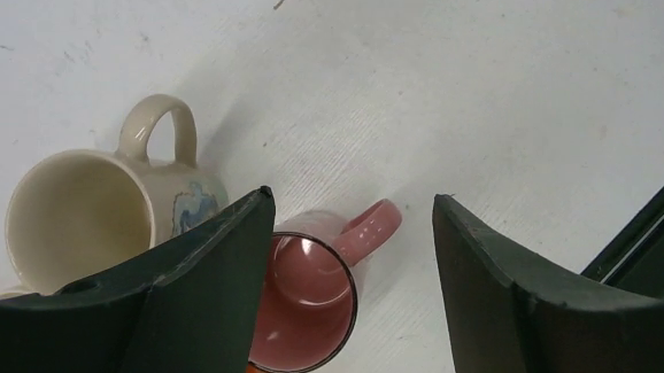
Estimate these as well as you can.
Q1. Which way would a fan aimed from the cream mug seen at [80, 215] at the pink mug seen at [305, 295] push the air, right or left as seen by the camera?
A: left
B: right
A1. B: right

Q2. Suppose the picture is rotated 270 degrees clockwise. Is the cream mug seen at [80, 215] then in the top or bottom half?
A: bottom
B: top
A2. A: bottom

